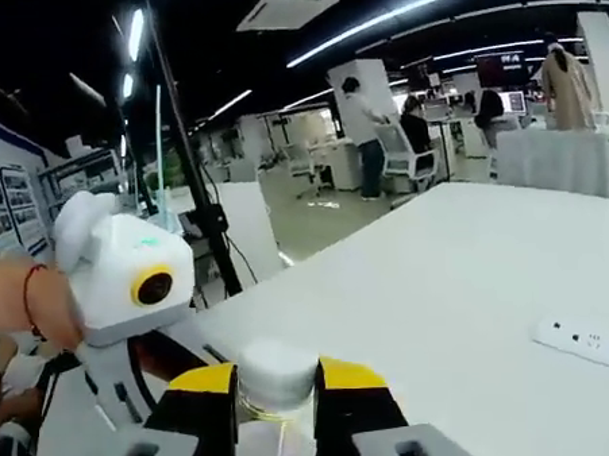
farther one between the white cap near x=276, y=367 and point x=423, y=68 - point x=423, y=68
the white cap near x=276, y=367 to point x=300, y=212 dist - 3.89 meters
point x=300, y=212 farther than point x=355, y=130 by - 0.52 meters
